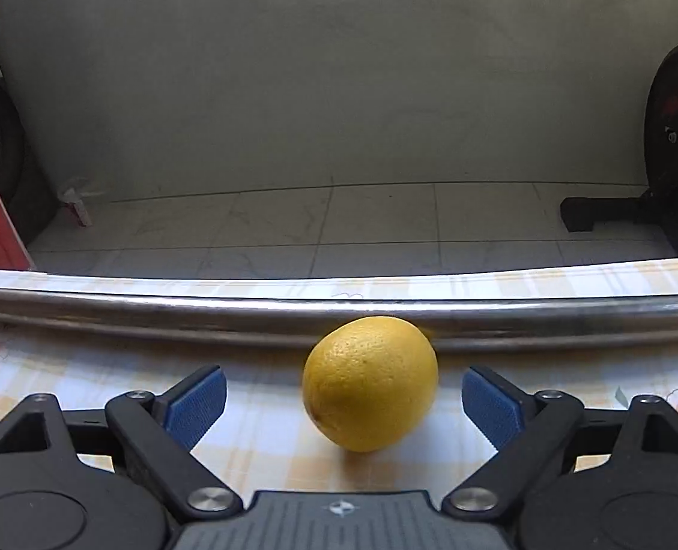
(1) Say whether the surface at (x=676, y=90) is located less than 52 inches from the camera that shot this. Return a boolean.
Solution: true
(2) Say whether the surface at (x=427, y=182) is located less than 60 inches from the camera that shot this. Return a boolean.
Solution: true
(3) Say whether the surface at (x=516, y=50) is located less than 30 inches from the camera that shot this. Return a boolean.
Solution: false
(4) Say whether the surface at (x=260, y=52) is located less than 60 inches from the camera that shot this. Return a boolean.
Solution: true
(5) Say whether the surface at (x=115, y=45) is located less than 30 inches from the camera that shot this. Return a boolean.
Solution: false
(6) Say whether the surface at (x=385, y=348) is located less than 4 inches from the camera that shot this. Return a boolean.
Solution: false
